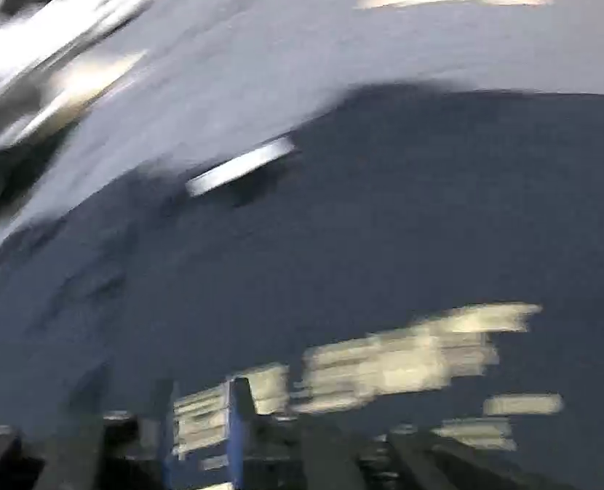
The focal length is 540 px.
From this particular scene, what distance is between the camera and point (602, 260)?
0.693 ft

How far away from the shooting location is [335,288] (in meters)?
0.247

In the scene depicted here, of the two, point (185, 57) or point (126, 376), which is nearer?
point (126, 376)

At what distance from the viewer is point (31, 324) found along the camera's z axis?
28.9 cm

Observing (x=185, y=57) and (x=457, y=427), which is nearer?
(x=457, y=427)

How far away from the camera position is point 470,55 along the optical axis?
0.402 m

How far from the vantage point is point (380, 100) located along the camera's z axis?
1.083 feet

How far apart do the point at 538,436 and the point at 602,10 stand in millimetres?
420

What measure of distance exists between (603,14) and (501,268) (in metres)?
0.341

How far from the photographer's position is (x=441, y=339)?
0.210 metres

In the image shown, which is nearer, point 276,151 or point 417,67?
point 276,151

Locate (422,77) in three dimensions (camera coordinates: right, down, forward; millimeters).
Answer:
(95, -126, 393)

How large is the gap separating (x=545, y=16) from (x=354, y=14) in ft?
0.646

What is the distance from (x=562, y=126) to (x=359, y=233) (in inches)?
5.53

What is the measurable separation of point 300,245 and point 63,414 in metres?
0.144

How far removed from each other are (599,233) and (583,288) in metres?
0.033

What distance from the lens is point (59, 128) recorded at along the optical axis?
0.516m

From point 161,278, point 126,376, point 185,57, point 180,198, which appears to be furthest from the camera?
point 185,57

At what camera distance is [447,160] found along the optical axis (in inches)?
11.32

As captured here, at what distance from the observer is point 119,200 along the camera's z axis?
349mm

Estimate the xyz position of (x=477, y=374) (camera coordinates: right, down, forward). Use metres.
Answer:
(0.068, 0.048, 0.194)

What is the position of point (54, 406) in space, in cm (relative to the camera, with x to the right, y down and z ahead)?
(-12.0, 8.0, 23.9)

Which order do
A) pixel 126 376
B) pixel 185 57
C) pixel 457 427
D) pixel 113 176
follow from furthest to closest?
pixel 185 57, pixel 113 176, pixel 126 376, pixel 457 427
